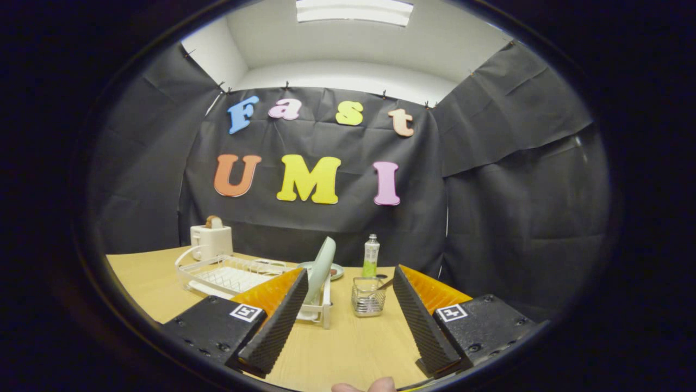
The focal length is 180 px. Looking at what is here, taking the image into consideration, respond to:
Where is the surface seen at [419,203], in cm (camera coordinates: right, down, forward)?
(41.8, 2.3, 105.0)

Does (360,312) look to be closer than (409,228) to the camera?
Yes

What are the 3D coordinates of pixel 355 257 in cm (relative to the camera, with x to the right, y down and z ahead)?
(1.3, 37.4, 94.7)

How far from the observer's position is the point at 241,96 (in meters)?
0.978

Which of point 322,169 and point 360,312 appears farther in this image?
point 322,169

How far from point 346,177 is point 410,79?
1.530 m

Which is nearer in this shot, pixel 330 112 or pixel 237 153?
pixel 237 153

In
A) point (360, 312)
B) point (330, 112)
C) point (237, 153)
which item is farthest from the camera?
point (330, 112)

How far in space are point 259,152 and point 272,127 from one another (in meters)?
0.230

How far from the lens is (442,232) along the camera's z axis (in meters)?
1.016

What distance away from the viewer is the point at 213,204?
33.98 inches

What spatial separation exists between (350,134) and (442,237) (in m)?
0.979

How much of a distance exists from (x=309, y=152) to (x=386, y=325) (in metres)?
1.042

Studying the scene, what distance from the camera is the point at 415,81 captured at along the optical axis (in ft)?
4.434

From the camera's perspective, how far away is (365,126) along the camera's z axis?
1.113 metres

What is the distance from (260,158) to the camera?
962 millimetres

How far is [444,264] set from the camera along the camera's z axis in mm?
960

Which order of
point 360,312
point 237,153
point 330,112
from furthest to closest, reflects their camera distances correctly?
1. point 330,112
2. point 237,153
3. point 360,312

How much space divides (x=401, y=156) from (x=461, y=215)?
1.895 ft

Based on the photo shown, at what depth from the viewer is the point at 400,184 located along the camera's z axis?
3.454 ft

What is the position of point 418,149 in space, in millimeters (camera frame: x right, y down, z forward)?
(450, -400, 1102)

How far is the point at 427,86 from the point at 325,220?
71.77 inches

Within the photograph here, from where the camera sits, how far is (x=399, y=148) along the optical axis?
1.103 meters
